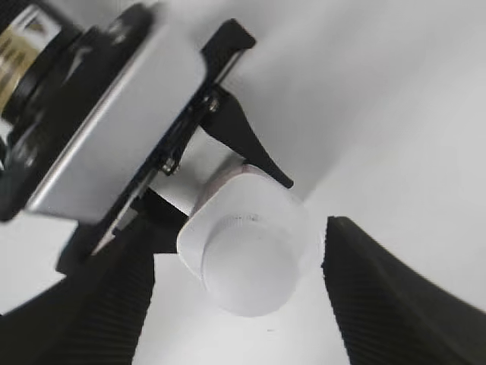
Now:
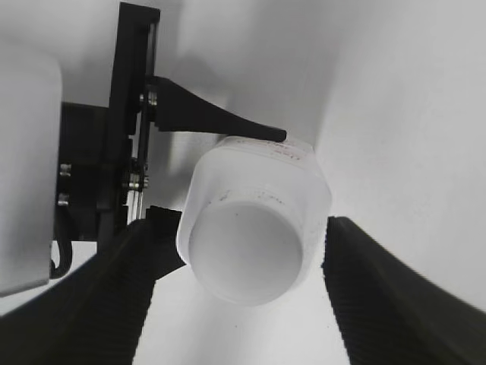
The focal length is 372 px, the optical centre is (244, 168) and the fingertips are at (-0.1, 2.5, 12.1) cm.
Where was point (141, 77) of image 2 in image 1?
[210, 81]
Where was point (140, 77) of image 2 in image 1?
[210, 81]
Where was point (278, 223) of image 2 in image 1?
[283, 252]
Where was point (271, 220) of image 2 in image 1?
[278, 250]
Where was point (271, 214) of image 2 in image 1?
[279, 244]
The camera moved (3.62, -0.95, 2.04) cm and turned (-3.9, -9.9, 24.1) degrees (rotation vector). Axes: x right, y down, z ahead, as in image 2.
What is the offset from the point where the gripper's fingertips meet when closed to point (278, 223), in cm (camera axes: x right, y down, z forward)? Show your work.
In image 1: (283, 252)
Lens distortion: small
With the camera's turn undone = (283, 252) rotated by (3.9, 9.9, -24.1) degrees = (374, 192)
Disparity in x = 374 - 278 = 96 px
Pixels from centre = 374 - 244 = 130 px
Depth = (focal length × move right - pixels from centre × move ahead) / disparity = (372 × 3.62 - 130 × 2.04) / 96 = (1346.64 - 265.2) / 96 = 1081.44 / 96 = 11.3 cm
Right of the camera = (x - centre x) × depth / focal length = (278 - 244) × 11.3 / 372 = 1.0 cm
Down from the camera = (y - centre y) × depth / focal length = (223 - 168) × 11.3 / 372 = 1.7 cm
Offset = (right, down, depth) - fingertips = (1.0, 1.7, 11.3) - (-0.1, 2.5, 12.1) = (1.1, -0.8, -0.8) cm
If I closed now, would that point be between the fingertips? maybe
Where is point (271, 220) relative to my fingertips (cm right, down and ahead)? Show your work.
In image 1: (278, 250)
Lens distortion: small
With the camera's turn undone = (278, 250) rotated by (3.9, 9.9, -24.1) degrees = (368, 192)
Disparity in x = 368 - 271 = 97 px
Pixels from centre = 368 - 244 = 124 px
Depth = (focal length × move right - pixels from centre × move ahead) / disparity = (372 × 3.62 - 124 × 2.04) / 97 = (1346.64 - 252.96) / 97 = 1093.68 / 97 = 11.3 cm
Right of the camera = (x - centre x) × depth / focal length = (271 - 244) × 11.3 / 372 = 0.8 cm
Down from the camera = (y - centre y) × depth / focal length = (220 - 168) × 11.3 / 372 = 1.6 cm
Offset = (right, down, depth) - fingertips = (0.8, 1.6, 11.3) - (-0.1, 2.5, 12.1) = (0.9, -0.9, -0.8) cm
If I closed now, would that point be between the fingertips? maybe
